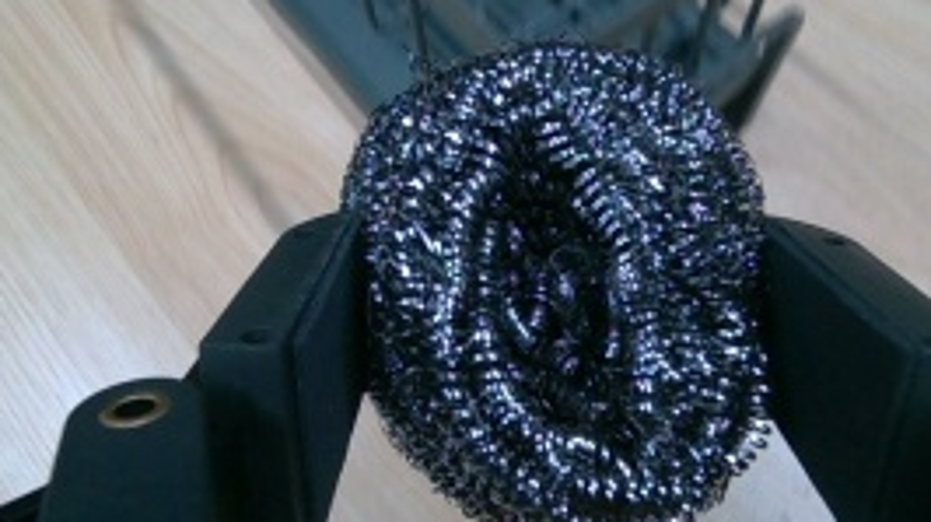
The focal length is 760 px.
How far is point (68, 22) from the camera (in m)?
0.279
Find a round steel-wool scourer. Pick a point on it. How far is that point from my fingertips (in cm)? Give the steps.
Where the fingertips would meet: at (559, 289), depth ≈ 11.2 cm
Round steel-wool scourer: at (554, 190), depth ≈ 9.3 cm
Forward = object depth - fingertip depth = 9.3 - 11.2 = -1.9 cm
Right of the fingertips ≈ -0.2 cm
Down from the fingertips ≈ -1.3 cm
Total distance = √(forward² + right² + down²) = √((-1.9)² + (-0.2)² + (-1.3)²) = 2.3 cm
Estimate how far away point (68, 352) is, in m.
0.223
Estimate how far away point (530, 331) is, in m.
0.091
